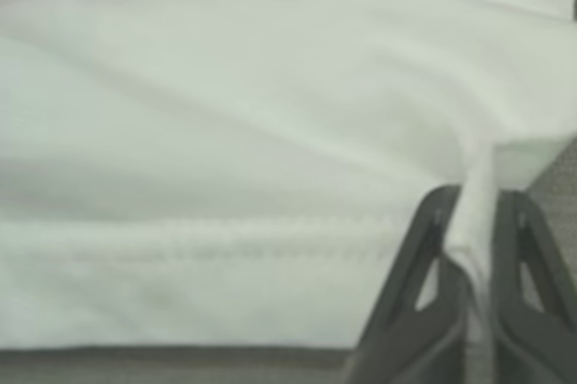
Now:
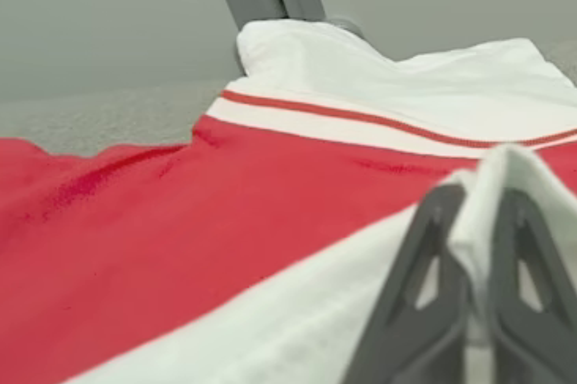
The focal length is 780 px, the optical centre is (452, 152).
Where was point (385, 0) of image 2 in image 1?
out of view
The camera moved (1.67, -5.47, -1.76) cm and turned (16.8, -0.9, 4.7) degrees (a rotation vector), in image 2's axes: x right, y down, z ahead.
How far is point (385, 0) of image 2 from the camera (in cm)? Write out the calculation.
Same point in image 1: out of view, so can't triangulate
Depth ≈ 62.9 cm
